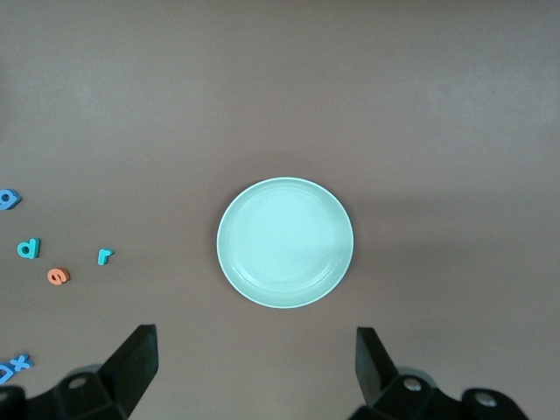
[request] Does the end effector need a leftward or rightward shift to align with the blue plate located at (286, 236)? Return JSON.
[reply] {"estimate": "right"}
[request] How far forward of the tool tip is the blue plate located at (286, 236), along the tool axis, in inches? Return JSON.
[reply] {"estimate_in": 13.5}
